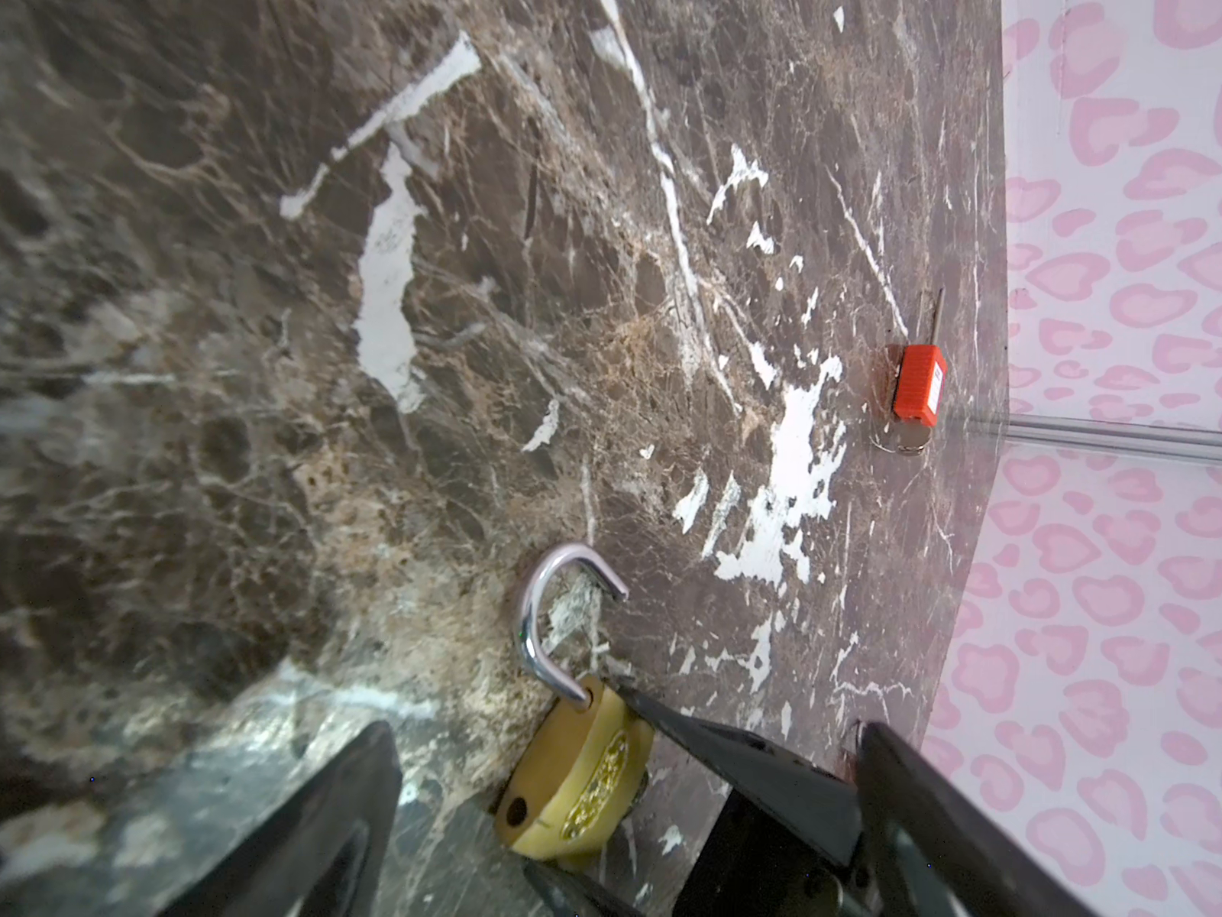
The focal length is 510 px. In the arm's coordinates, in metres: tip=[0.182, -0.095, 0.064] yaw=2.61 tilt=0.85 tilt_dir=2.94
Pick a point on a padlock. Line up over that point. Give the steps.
Padlock: at (577, 778)
Going straight down, the gripper lands at: (450, 634)
Error right in the image ≈ 0.026 m
Error up in the image ≈ -0.048 m
Image right, in the arm's axes = (cos(yaw), sin(yaw)) = (cos(2.61), sin(2.61)) = (-0.862, 0.507)
Image up, in the arm's axes = (-sin(yaw), cos(yaw)) = (-0.507, -0.862)
Move = error right × image right + error up × image up = 0.026 × (-0.862, 0.507) + (-0.048) × (-0.507, -0.862) = (0.002, 0.055) m
Target = tip + move = (0.182, -0.095) + (0.002, 0.055) = (0.184, -0.040) m
Length of the move = √(0.002² + 0.055²) = 0.055 m
Lined up before moving (within 0.02 m)? 0.055 ≥ 0.02, so no
